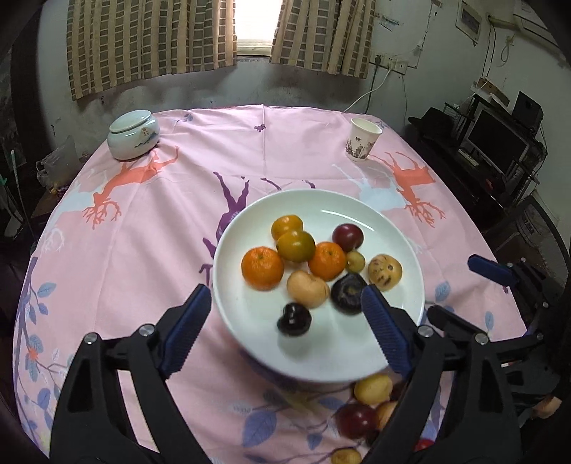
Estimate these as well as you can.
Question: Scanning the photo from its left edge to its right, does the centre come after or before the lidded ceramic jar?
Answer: after

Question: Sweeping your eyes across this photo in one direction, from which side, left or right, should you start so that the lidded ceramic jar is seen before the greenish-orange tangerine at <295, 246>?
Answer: left

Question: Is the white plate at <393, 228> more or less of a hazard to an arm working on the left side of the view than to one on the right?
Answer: less

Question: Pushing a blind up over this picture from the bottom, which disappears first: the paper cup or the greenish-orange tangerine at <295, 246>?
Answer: the greenish-orange tangerine

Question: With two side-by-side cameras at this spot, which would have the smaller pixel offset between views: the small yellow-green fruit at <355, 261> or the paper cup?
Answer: the paper cup

